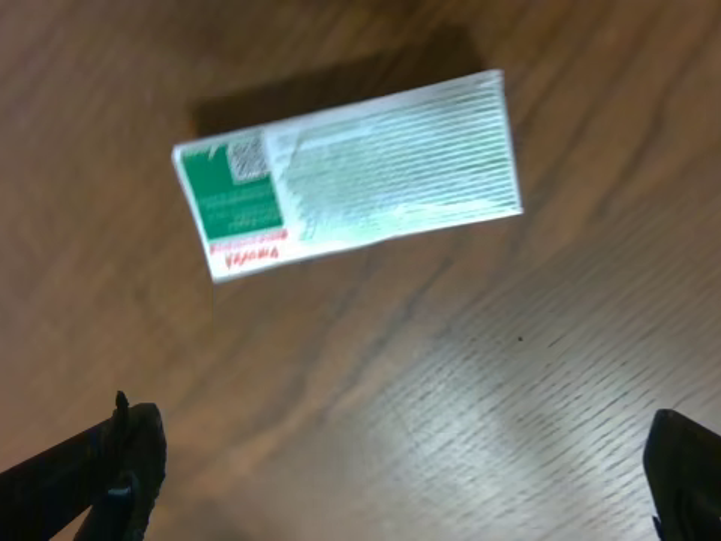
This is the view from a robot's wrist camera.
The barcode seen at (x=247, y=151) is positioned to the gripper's left.
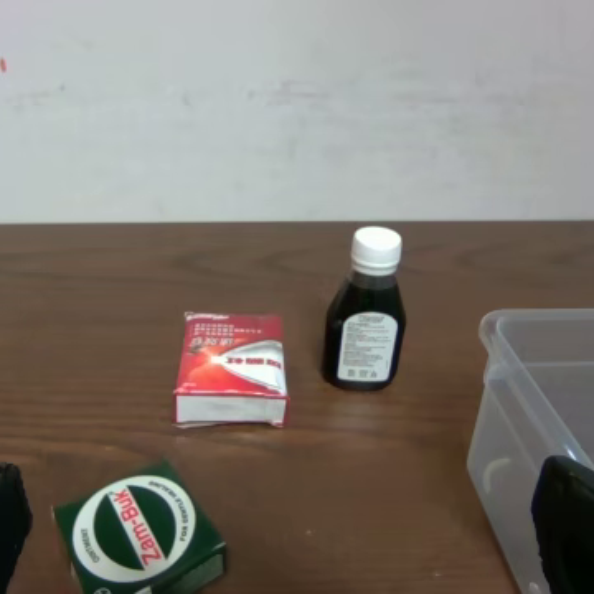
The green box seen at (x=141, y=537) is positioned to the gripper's left.
